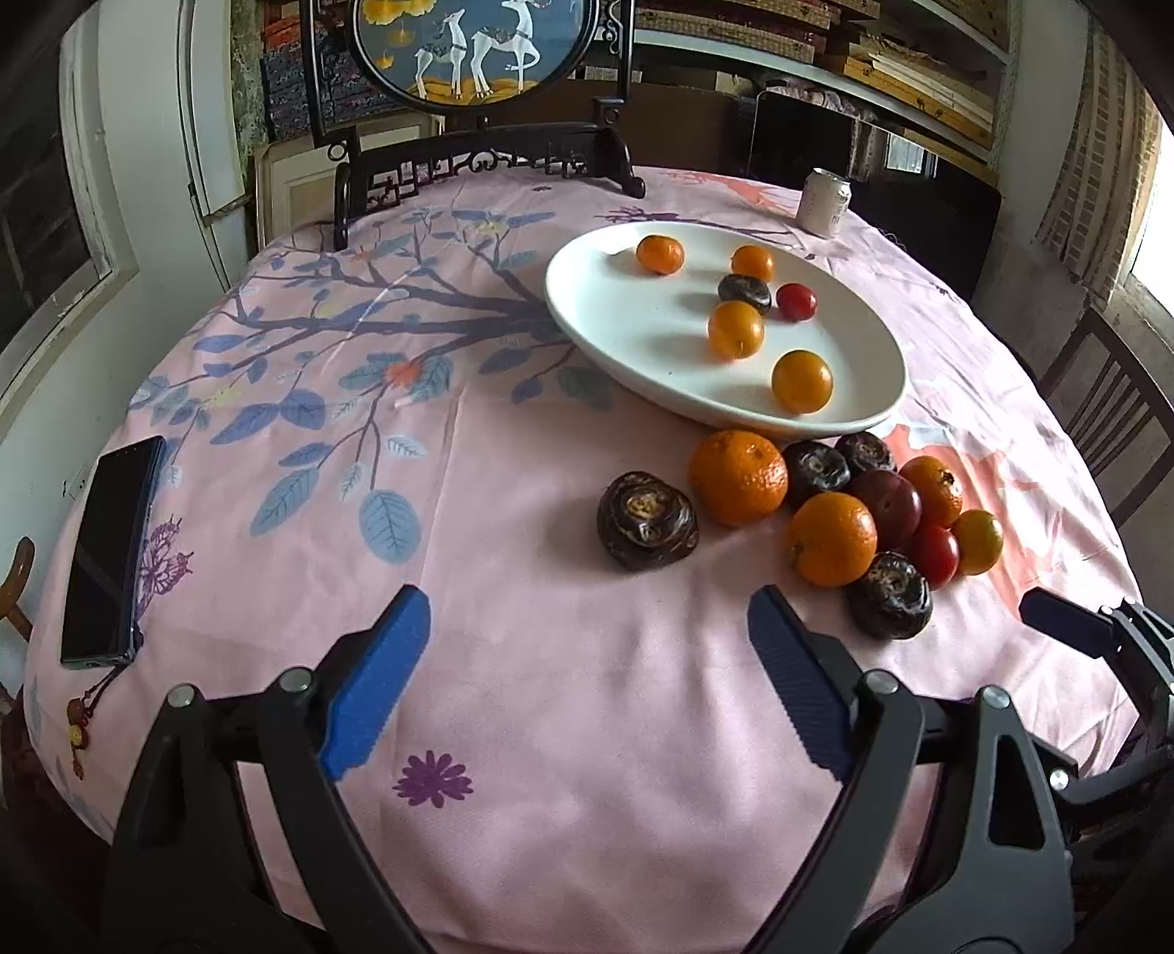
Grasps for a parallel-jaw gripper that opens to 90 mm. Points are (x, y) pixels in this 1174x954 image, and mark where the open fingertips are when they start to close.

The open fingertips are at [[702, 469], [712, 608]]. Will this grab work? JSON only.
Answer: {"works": false, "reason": "slips"}

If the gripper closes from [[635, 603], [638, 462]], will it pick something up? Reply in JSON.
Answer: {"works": true}

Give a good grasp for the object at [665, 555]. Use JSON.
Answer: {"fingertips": [[640, 459], [643, 609]]}

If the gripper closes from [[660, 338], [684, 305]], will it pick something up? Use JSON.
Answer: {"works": false, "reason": "misses"}

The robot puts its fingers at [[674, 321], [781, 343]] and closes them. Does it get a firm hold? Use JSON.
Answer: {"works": true}

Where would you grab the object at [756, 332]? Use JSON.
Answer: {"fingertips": [[694, 327], [770, 361]]}

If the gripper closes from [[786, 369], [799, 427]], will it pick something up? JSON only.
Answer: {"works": true}

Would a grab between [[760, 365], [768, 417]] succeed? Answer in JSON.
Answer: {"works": false, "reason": "slips"}

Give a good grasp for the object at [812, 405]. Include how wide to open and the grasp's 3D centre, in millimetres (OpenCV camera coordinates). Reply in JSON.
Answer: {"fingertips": [[759, 376], [832, 417]], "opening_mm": 50, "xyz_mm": [120, -40, 238]}

